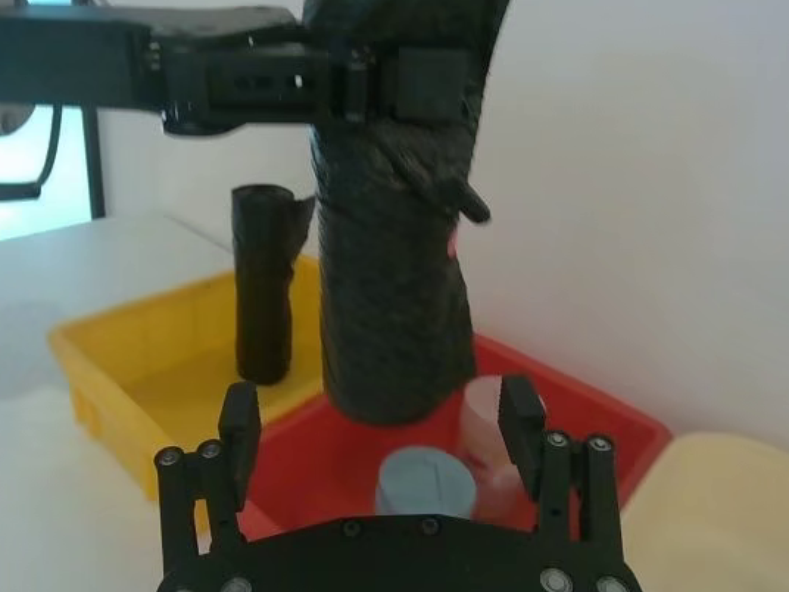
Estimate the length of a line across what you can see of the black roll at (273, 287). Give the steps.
Actual size ~ 16.1 cm
Edge pixels: (273, 186), (273, 382)
Apparent size = 382 - 186 = 196 px
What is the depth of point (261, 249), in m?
0.43
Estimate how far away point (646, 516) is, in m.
0.34
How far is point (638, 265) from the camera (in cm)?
40.5
